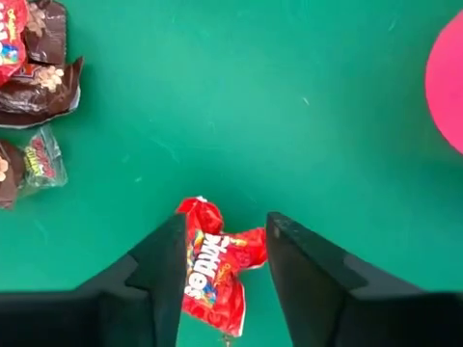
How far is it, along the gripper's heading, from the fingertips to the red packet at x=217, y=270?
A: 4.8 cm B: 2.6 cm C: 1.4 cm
A
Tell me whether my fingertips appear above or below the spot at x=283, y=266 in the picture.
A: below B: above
B
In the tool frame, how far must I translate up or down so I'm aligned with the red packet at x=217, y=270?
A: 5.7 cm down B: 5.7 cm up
A
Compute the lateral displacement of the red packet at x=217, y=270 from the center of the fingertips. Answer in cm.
0.2 cm left
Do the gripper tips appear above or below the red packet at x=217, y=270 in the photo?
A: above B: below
A
